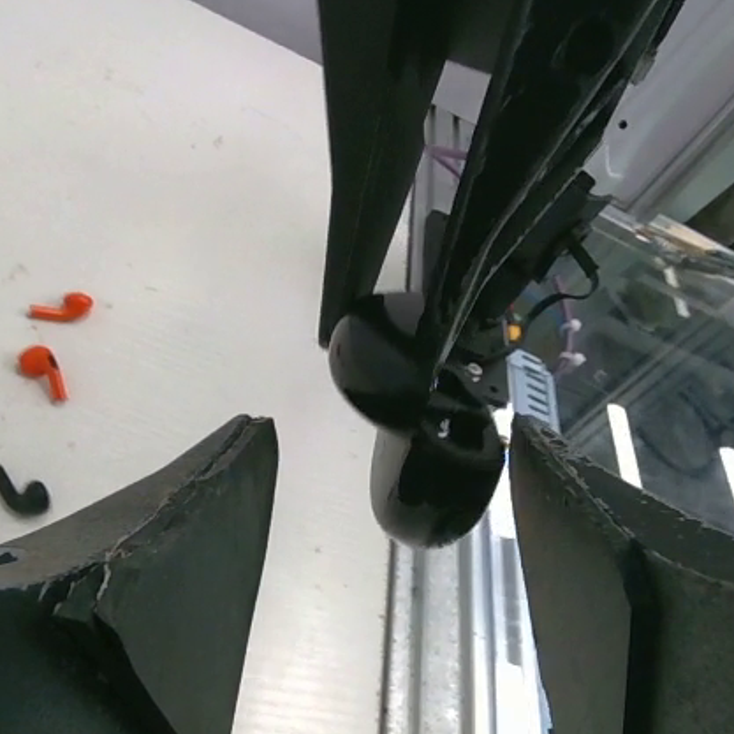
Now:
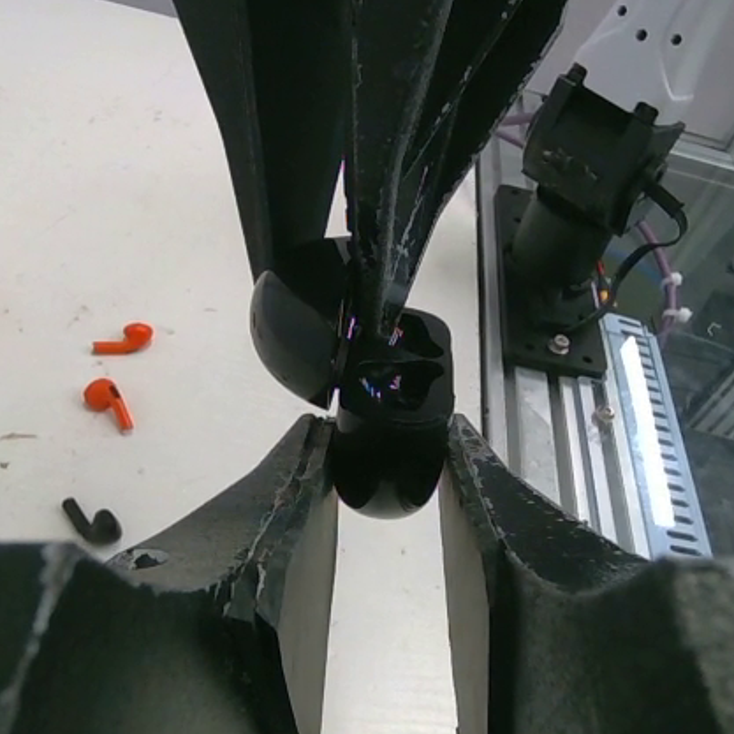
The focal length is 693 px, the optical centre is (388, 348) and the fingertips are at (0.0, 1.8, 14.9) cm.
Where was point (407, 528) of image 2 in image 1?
[328, 529]
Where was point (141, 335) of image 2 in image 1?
[82, 305]
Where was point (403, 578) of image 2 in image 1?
[316, 575]
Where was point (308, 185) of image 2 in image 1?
[379, 241]
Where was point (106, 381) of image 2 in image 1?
[43, 348]
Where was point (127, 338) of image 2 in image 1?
[66, 307]
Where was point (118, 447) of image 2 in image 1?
[50, 418]
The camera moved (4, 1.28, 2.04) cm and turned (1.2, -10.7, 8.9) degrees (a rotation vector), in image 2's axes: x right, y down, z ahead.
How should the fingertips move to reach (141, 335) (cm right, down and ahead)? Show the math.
In image 1: (82, 305)
Lens distortion: small
Without the rotation = (82, 305) rotated by (-1.2, 10.7, -8.9) degrees = (224, 357)
Shift in x = 224 − 141 = 83 px
Pixels from centre = 224 − 388 = -164 px
Depth = (focal length × move right − pixels from centre × move ahead) ÷ shift = (693 × 4 − (-164) × 2.04) ÷ 83 = (2772 − (-334.56)) ÷ 83 = 3106.56 ÷ 83 = 37.4 cm
Right of the camera = (x − centre x) × depth ÷ focal length = (141 − 388) × 37.4 ÷ 693 = -13.3 cm
Down from the camera = (y − centre y) × depth ÷ focal length = (335 − 348) × 37.4 ÷ 693 = -0.7 cm
From the fingertips = (right, down, depth) − fingertips = (-13.3, -0.7, 37.4) − (0.0, 1.8, 14.9) = (-13.3, -2.5, 22.5) cm
Would the fingertips close on that exact spot? no
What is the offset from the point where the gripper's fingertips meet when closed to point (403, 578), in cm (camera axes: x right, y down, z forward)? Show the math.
In image 1: (316, 575)
Lens distortion: small
Without the rotation = (316, 575) rotated by (-1.2, 10.7, -8.9) degrees = (483, 590)
Shift in x = 483 − 403 = 80 px
Pixels from centre = 483 − 388 = 95 px
Depth = (focal length × move right − pixels from centre × move ahead) ÷ shift = (693 × 4 − 95 × 2.04) ÷ 80 = (2772 − 193.8) ÷ 80 = 2578.2 ÷ 80 = 32.2 cm
Right of the camera = (x − centre x) × depth ÷ focal length = (403 − 388) × 32.2 ÷ 693 = 0.7 cm
Down from the camera = (y − centre y) × depth ÷ focal length = (578 − 348) × 32.2 ÷ 693 = 10.7 cm
From the fingertips = (right, down, depth) − fingertips = (0.7, 10.7, 32.2) − (0.0, 1.8, 14.9) = (0.7, 8.9, 17.3) cm
Would the fingertips close on that exact spot? no
